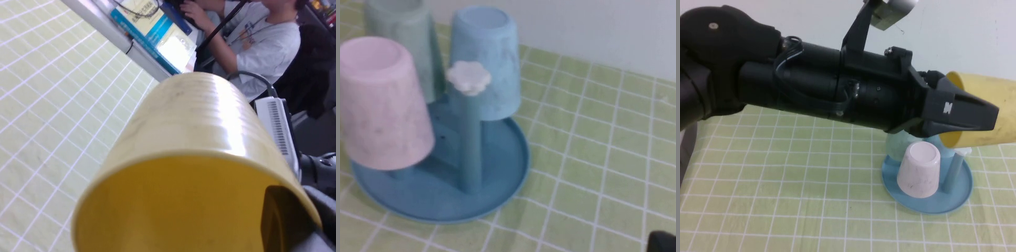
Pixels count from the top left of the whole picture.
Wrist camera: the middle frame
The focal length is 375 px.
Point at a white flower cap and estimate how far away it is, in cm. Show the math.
Position in the image: (468, 77)
Edges: (454, 62), (482, 90)
Size in pixels = √((482 − 454)² + (90 − 62)²) = 40 px
Actual size ≈ 3.2 cm
Distance from the camera = focal length × actual size ÷ size in pixels = 375 × 3.2 ÷ 40 = 30.0 cm
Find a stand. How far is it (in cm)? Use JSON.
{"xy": [504, 158], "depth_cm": 42.2}
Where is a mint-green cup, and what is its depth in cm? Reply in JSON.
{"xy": [402, 37], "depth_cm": 32.3}
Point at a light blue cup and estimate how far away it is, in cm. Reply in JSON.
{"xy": [485, 59], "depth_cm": 32.9}
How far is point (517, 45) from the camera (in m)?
0.350
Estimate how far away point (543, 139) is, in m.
0.457
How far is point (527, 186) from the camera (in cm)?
40.4
